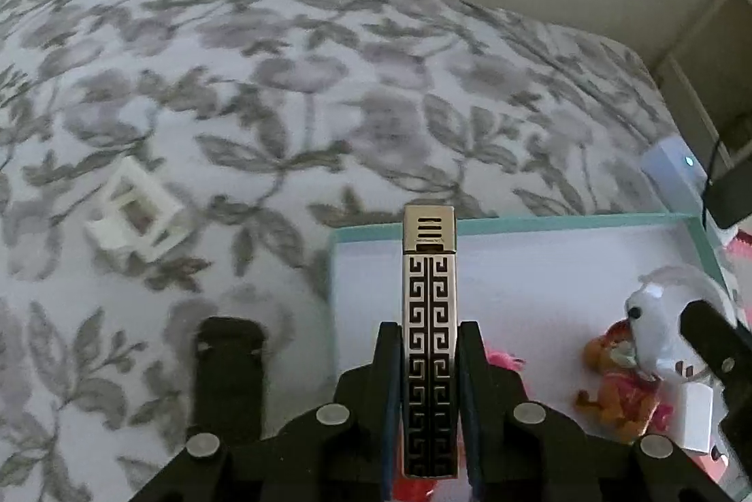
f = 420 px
Input: Seen by the camera, which item is not farther left, the slim metal lighter or the white plastic clip seen at (135, 217)?
Output: The slim metal lighter.
Input: If the photo were rotated 90 degrees clockwise, which would be further left: the white plastic clip seen at (135, 217) or the slim metal lighter?
Output: The slim metal lighter.
Input: Wiping the photo from its left edge toward its right edge, which gets reached sooner, the slim metal lighter or the black clip seen at (229, 358)?
Output: The black clip.
Input: Moving straight at a fixed speed, which of the slim metal lighter or the white plastic clip seen at (135, 217) would take the camera fewer seconds to touch?
Output: The slim metal lighter.
Input: Sorting the image centre and the black clip seen at (229, 358) by x ascending, which comes first, the object or the centre?
Output: The object.
Input: If this photo were flipped upside down, would the slim metal lighter appear below the white plastic clip seen at (135, 217)?
Output: No.
